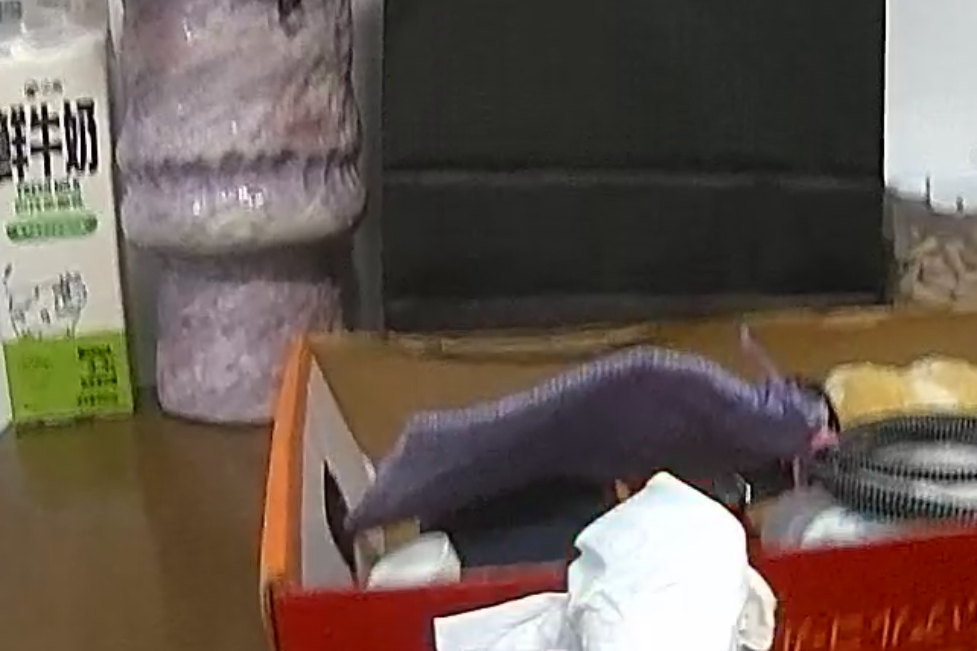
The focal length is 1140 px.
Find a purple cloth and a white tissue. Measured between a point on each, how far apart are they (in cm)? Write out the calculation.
Purple cloth: at (642, 409), depth ≈ 34.9 cm
White tissue: at (659, 609), depth ≈ 15.4 cm
Offset across the image ≈ 2.6 cm
Depth offset = 34.9 - 15.4 = 19.5 cm
Total distance = √(offset across the image² + depth offset²) = √(2.6² + 19.5²) = 19.7 cm
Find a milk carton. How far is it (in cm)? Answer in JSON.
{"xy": [41, 73], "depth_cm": 52.9}
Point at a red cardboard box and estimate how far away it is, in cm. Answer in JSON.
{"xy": [954, 622], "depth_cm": 29.1}
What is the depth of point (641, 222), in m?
0.579
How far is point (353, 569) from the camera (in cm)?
34.9
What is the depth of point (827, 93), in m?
0.566
